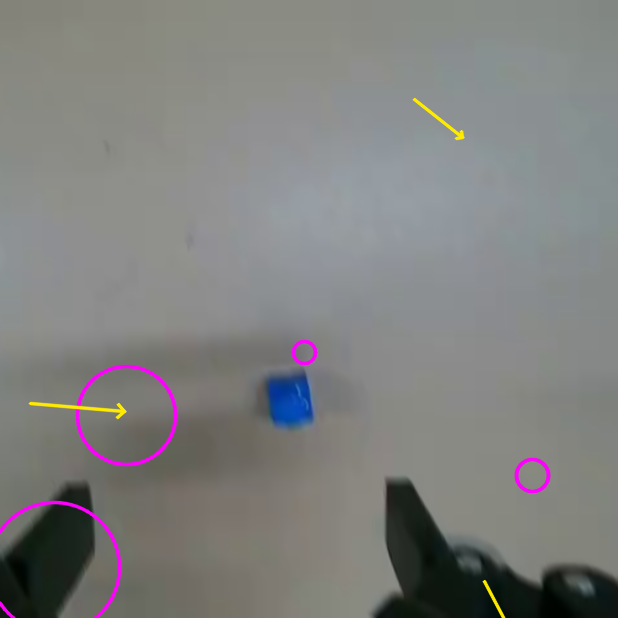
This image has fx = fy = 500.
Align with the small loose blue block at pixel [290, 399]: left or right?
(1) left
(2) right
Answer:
2
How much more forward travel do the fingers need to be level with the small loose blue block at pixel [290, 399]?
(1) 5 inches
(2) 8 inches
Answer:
2
